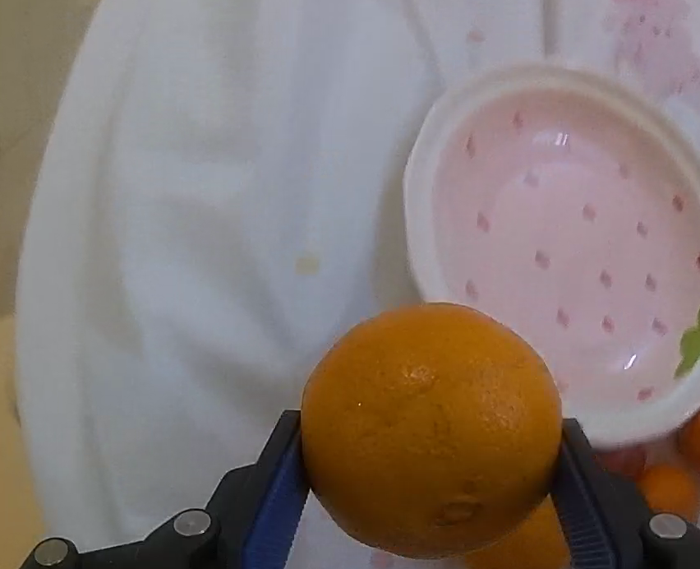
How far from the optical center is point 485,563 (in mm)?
160

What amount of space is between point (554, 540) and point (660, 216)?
194 millimetres

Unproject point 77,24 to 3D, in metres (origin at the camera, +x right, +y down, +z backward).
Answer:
(-0.583, -0.528, -0.837)

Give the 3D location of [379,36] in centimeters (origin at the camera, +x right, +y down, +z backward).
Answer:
(1.2, -13.4, -25.2)

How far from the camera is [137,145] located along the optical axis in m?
0.216

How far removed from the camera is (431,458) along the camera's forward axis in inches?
3.51

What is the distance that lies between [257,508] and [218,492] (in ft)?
0.035

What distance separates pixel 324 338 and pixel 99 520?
4.99 inches

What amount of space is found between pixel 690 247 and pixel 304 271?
0.215 meters

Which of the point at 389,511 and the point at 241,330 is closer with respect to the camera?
the point at 389,511

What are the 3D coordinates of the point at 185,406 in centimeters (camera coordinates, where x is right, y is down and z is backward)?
(-6.4, 4.6, -18.4)

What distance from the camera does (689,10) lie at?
0.992 feet

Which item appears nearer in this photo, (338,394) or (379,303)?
(338,394)

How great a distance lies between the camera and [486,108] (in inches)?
9.31

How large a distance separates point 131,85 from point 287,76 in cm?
8.6

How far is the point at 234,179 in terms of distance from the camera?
0.204 meters

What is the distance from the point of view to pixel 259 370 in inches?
7.44

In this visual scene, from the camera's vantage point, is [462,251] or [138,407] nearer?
[138,407]

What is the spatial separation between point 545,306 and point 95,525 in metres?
0.229

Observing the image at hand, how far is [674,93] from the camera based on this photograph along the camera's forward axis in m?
0.274

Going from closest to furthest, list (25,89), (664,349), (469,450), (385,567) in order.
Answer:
(469,450)
(385,567)
(664,349)
(25,89)

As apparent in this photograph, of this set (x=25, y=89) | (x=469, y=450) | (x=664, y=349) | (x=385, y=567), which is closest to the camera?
(x=469, y=450)

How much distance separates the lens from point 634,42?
0.931ft
